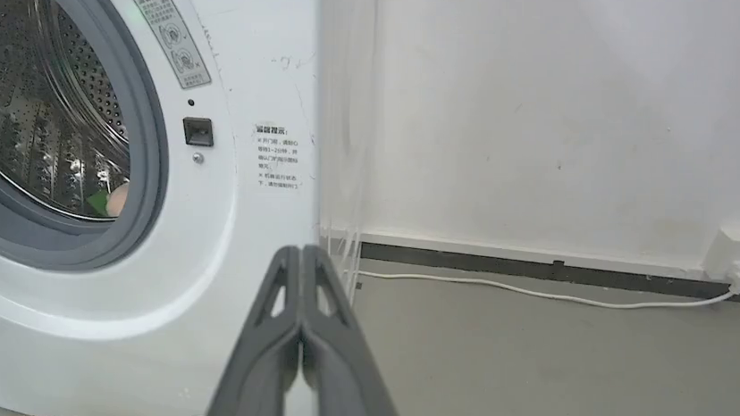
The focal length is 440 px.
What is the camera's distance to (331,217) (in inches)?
15.73

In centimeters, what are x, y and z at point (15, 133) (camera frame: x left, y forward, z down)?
(46.9, 51.2, -10.3)

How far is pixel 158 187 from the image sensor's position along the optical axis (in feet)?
1.155

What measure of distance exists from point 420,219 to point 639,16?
0.472 metres

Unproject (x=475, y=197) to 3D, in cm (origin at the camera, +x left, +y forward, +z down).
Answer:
(-19.9, 89.8, -1.9)

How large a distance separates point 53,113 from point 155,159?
0.376 metres

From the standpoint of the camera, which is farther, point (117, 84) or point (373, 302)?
point (373, 302)

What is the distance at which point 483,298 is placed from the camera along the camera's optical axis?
913 mm

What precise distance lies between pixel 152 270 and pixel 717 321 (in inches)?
39.30

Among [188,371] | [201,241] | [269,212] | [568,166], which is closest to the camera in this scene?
[269,212]

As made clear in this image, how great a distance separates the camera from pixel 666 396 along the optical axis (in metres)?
0.741

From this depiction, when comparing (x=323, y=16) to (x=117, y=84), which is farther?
(x=117, y=84)

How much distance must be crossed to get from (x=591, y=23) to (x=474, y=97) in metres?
0.193

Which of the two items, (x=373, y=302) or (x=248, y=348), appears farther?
(x=373, y=302)

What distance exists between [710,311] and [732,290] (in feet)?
0.172

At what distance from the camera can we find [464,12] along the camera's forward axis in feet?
2.435

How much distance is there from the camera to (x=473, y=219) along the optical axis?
0.922 meters

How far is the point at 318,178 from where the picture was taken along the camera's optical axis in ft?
1.029

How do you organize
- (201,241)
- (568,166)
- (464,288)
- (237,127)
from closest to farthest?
(237,127), (201,241), (568,166), (464,288)

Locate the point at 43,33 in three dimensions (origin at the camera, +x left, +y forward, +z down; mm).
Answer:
(424, 513, -232)

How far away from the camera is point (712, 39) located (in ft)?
2.437

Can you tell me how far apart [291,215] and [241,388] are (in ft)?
0.872

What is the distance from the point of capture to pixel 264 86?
0.283 meters
